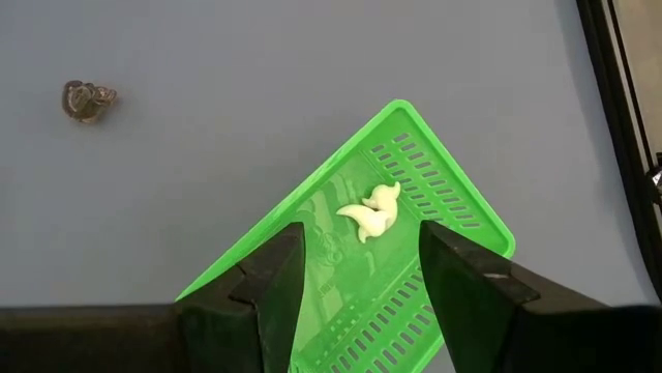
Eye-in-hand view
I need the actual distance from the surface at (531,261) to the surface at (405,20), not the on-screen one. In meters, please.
around 0.207 meters
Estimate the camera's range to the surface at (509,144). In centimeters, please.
around 26.1 centimeters
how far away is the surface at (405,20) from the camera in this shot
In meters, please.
around 0.240 meters
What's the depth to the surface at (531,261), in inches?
around 10.4 inches
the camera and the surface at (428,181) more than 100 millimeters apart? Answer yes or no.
yes
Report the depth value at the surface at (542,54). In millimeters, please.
around 275 millimeters
